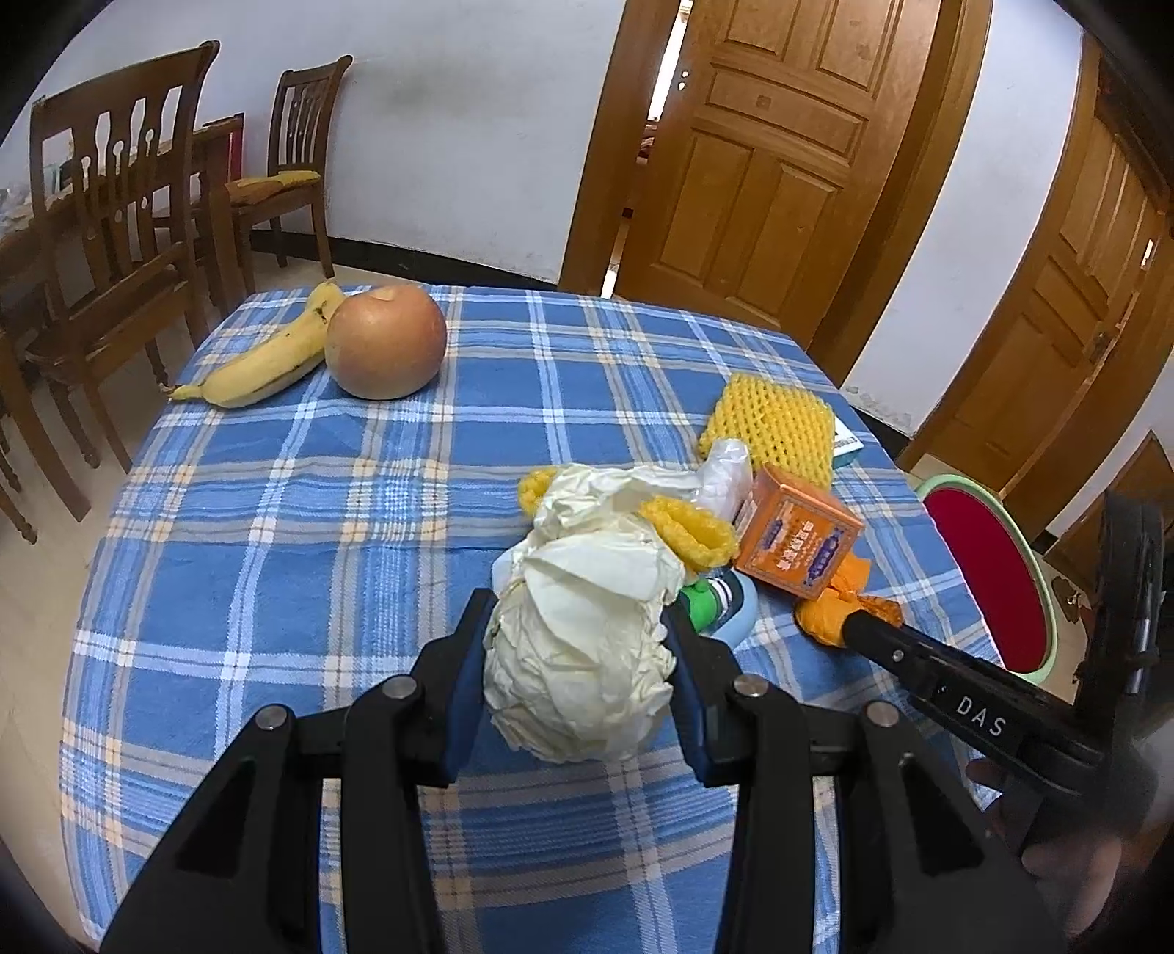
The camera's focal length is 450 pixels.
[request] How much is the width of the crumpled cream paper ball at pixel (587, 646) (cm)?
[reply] I'd estimate 3.7 centimetres.
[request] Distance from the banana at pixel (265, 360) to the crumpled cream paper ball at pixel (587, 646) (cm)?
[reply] About 24.5 centimetres, straight-line.
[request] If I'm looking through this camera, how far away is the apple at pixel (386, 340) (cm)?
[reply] 20.9 centimetres.
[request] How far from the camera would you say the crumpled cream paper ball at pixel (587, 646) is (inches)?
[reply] It's roughly 3.4 inches from the lens.
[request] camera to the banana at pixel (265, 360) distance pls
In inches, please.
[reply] Close to 8.2 inches.
